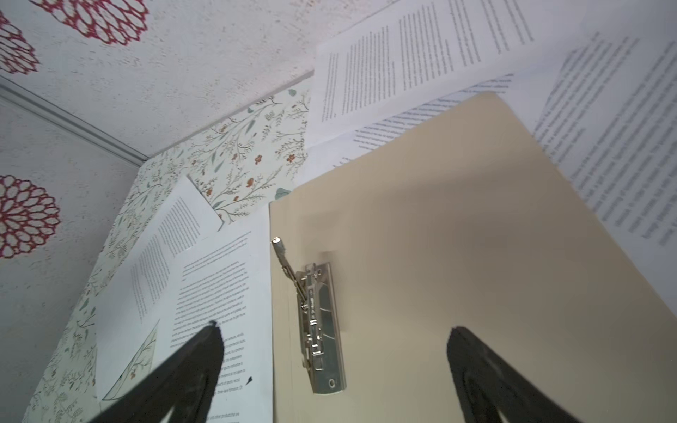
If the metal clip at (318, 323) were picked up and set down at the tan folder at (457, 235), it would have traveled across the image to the right.
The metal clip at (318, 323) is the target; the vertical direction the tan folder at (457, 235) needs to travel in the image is down.
